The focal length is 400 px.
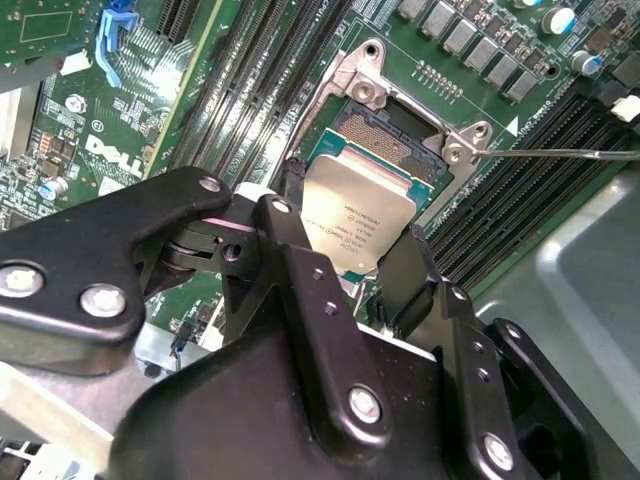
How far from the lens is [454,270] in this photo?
0.659 feet

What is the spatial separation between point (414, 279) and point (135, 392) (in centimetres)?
9.6

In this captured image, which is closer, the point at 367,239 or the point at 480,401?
the point at 480,401

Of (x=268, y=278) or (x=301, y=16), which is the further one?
(x=301, y=16)

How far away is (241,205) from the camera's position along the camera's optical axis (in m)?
0.116

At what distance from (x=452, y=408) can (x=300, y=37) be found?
0.133 metres

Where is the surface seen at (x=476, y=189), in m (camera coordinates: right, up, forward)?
(0.071, 0.021, 0.178)

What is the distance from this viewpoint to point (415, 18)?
0.141m

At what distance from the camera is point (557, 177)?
171 mm

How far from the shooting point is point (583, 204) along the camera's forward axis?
0.182m

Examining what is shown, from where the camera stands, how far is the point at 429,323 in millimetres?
114

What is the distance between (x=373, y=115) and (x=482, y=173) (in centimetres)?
5.6

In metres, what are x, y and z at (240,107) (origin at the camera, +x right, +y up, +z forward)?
(-0.032, 0.053, 0.161)

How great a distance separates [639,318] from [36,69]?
22.1 centimetres

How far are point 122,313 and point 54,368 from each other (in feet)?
0.038

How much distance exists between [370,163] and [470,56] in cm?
5.3

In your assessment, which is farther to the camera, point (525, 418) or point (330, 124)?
point (330, 124)

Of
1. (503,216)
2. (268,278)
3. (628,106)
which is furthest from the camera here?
(503,216)

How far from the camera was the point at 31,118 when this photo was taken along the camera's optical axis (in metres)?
0.168

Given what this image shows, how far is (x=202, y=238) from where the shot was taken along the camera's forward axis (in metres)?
0.103

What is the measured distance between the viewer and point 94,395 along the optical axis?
0.189ft

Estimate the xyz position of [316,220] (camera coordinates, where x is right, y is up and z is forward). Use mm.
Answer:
(-1, 6, 151)

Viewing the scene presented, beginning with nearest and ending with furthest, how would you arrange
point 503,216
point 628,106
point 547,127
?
1. point 628,106
2. point 547,127
3. point 503,216
